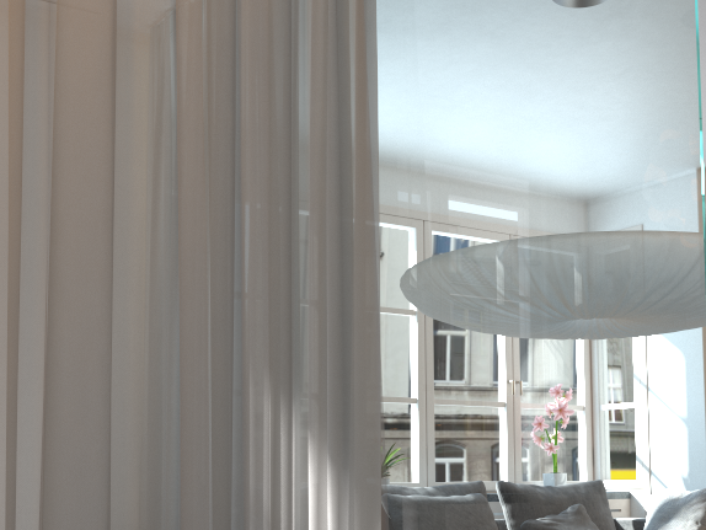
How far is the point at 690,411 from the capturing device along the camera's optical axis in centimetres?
220

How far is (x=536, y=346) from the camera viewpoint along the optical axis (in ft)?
8.61

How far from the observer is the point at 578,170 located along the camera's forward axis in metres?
2.57

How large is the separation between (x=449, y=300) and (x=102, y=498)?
164 centimetres

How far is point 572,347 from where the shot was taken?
8.26 ft

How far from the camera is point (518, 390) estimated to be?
8.73ft

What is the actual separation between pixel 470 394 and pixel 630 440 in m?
0.58

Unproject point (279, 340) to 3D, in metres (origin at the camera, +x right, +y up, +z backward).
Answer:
(-0.11, -0.11, -1.62)

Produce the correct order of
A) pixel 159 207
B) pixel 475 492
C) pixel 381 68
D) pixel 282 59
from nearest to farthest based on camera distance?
pixel 159 207 < pixel 282 59 < pixel 475 492 < pixel 381 68

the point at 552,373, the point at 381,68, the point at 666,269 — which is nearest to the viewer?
the point at 666,269

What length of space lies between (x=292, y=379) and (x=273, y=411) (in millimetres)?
67

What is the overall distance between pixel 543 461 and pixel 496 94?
3.17ft

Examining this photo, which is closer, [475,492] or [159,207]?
[159,207]

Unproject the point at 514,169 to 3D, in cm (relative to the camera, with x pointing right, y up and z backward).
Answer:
(41, 24, -277)

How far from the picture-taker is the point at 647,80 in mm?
2422

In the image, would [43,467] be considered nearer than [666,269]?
Yes

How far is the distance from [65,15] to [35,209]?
27 cm

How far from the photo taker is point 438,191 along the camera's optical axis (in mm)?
3041

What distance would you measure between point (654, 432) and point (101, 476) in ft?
4.23

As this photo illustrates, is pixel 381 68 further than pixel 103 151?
Yes

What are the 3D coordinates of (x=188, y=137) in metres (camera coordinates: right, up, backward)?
(-0.23, 0.18, -1.61)

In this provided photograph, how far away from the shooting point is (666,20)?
2396mm

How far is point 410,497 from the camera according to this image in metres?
3.00
